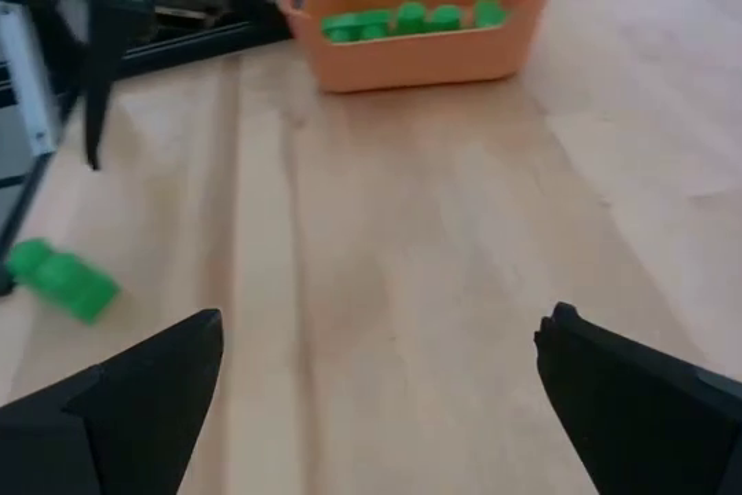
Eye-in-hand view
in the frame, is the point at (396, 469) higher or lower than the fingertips lower
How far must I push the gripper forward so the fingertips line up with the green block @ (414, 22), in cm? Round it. 33
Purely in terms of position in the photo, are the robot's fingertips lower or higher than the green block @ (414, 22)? lower
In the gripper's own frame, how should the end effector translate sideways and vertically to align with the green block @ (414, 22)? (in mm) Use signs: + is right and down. 58, -104
